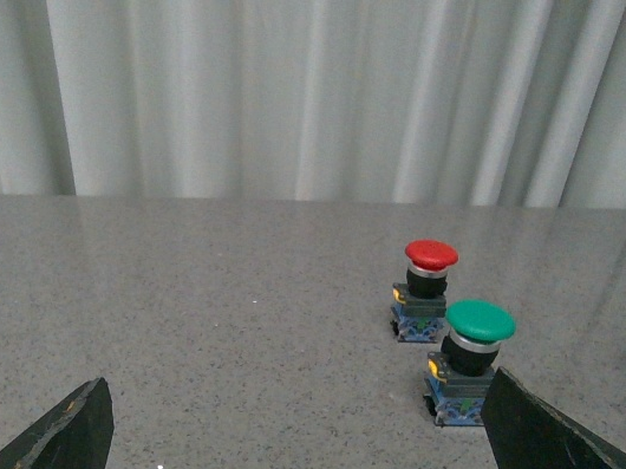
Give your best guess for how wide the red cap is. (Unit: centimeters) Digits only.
3.5
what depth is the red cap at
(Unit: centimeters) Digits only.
34.9
